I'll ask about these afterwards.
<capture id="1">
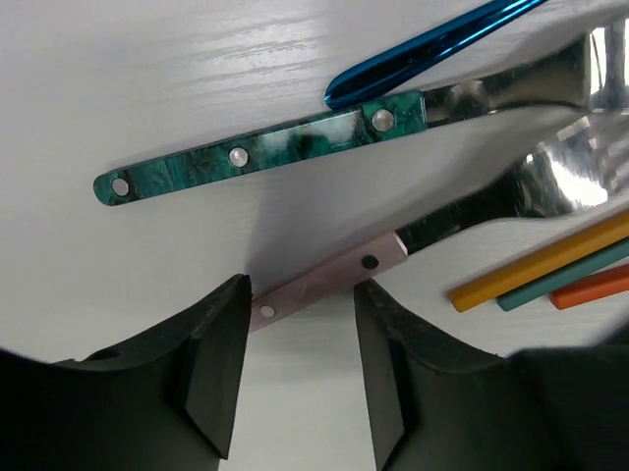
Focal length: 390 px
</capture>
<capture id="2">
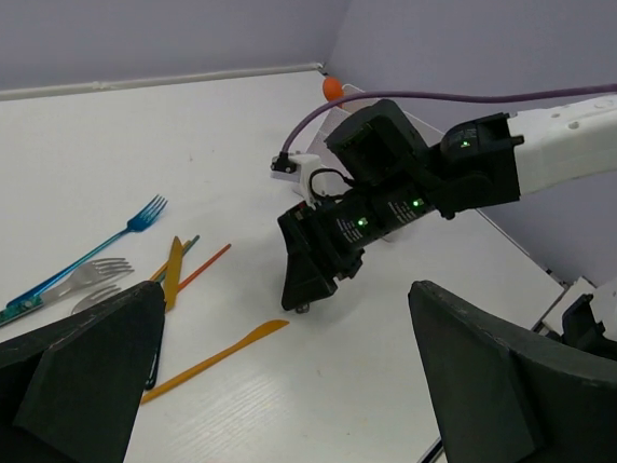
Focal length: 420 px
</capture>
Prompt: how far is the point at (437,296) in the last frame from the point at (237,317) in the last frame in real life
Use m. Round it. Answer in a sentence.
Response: The direct distance between the point at (237,317) in the last frame and the point at (437,296) in the last frame works out to 0.39 meters.

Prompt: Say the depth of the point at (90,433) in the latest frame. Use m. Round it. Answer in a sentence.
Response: The range from the camera to the point at (90,433) in the latest frame is 0.09 meters.

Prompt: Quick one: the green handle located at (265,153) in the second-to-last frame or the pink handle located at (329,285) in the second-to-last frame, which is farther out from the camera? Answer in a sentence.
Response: As for the pink handle located at (329,285) in the second-to-last frame and the green handle located at (265,153) in the second-to-last frame, the farther away is the pink handle.

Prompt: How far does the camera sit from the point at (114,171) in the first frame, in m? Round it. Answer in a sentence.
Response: The picture puts the point at (114,171) in the first frame at a depth of 0.13 meters.

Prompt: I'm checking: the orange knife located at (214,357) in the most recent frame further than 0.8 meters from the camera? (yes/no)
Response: no

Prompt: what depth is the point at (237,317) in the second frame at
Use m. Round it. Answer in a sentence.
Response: Relative to the camera, the point at (237,317) in the second frame sits at a depth of 0.49 meters.

